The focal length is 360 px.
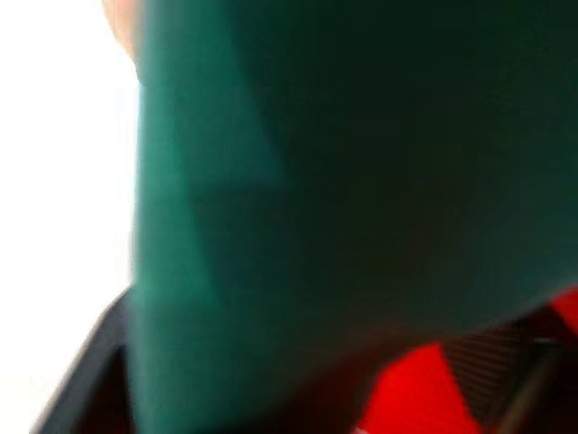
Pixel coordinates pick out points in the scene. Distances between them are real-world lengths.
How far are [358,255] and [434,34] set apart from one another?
0.109ft

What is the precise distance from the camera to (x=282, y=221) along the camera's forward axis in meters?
0.054

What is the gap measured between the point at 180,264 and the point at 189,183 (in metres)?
0.015

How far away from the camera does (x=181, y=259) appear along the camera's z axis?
64mm

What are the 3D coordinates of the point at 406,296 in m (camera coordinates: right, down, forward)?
(0.020, 0.013, 0.057)

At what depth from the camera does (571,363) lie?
57mm

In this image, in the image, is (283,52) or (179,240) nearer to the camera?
(283,52)

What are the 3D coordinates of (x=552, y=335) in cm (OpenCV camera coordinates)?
(4.7, 2.1, 6.2)

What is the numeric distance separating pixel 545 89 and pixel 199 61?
2.17 inches

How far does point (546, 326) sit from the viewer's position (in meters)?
0.063

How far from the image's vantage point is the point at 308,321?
0.060 meters

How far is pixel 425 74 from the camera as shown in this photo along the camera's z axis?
48mm

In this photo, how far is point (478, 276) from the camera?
5.8 centimetres

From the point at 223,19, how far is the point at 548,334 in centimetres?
7.8

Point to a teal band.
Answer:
(316, 181)

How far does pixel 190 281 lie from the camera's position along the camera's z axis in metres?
0.061
